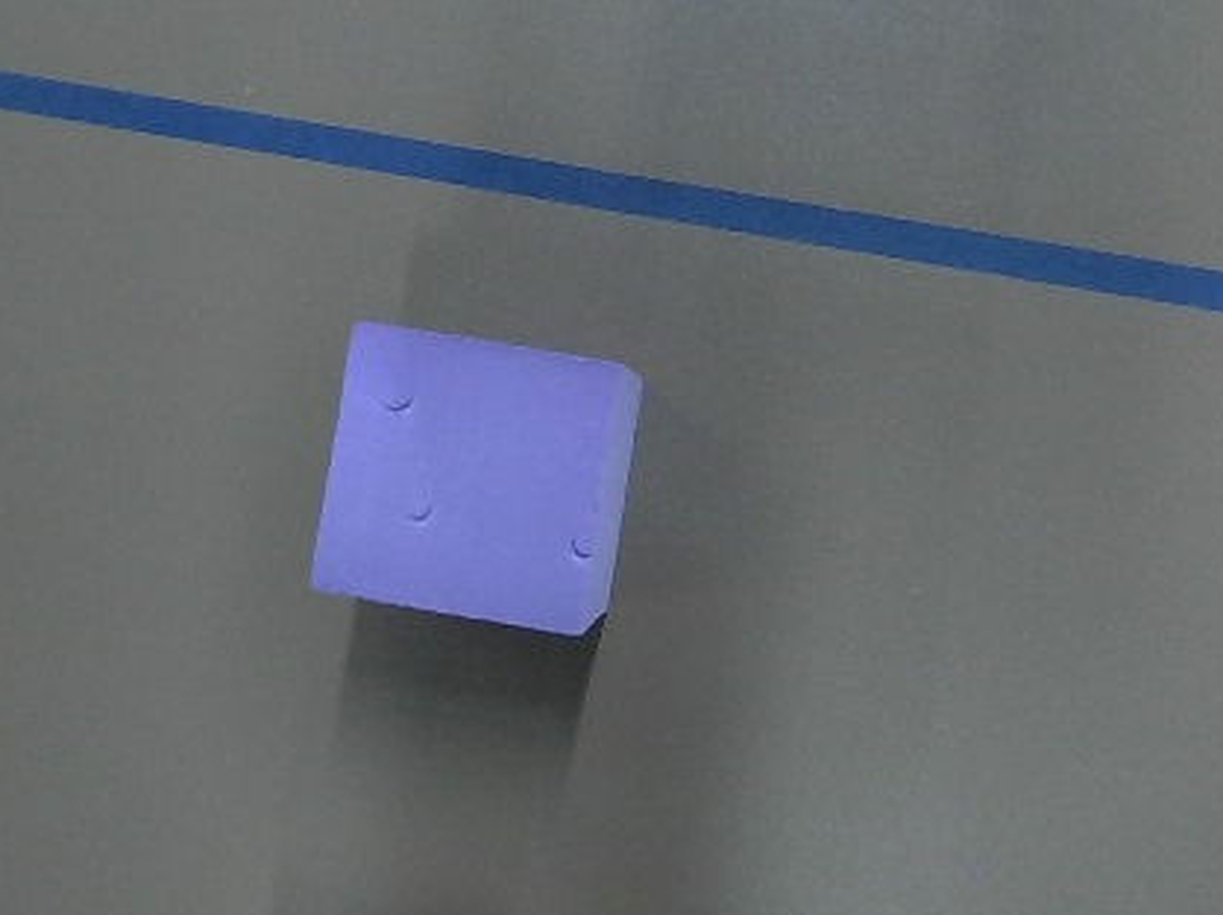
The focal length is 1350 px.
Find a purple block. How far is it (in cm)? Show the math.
Pixel: (479, 450)
Edge pixels: (455, 615), (500, 343)
Span in the image = √((500 - 455)² + (615 - 343)²) = 276 px
True span ≈ 6.0 cm
Distance from the camera = focal length · true span / span in the image = 1350 · 6.0 / 276 = 29.3 cm
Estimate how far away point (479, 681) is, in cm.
35.4
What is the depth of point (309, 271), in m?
0.360
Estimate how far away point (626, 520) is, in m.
0.351
